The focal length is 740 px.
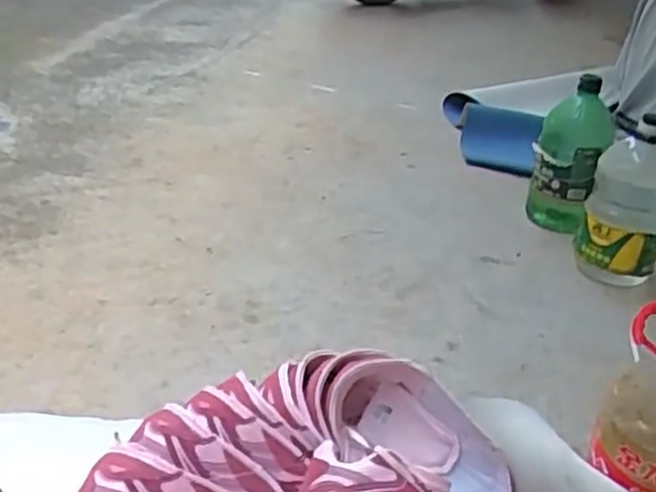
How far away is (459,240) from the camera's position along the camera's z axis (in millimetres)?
1596

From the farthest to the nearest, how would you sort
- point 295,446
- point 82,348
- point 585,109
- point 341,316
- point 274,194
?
point 274,194 > point 585,109 > point 341,316 > point 82,348 > point 295,446

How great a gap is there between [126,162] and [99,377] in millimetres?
847

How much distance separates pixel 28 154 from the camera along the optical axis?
194.2cm

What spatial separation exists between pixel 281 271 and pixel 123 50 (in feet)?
4.926

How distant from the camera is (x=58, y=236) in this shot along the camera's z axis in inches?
60.03

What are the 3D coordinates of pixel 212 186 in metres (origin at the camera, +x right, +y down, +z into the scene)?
(-0.278, -0.143, 1.803)

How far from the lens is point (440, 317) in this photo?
1344mm

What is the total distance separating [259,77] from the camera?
2.509 meters

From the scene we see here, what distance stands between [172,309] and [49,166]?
765 mm

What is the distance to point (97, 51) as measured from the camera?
103.11 inches

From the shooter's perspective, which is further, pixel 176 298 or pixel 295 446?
pixel 176 298

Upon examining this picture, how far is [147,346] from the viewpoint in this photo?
1.221m

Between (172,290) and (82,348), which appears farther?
(172,290)

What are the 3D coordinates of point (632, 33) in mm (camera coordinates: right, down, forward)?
(906, -633, 2183)

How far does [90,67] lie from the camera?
246.6 centimetres

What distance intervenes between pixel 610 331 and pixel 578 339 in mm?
83

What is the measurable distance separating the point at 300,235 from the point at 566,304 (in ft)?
1.875

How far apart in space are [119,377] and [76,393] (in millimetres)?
65

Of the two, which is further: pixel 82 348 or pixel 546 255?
pixel 546 255

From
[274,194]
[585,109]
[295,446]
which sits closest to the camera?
[295,446]

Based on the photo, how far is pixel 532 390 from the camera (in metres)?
1.207

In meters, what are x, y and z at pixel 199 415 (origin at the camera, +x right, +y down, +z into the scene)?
(-0.158, 0.209, 0.920)
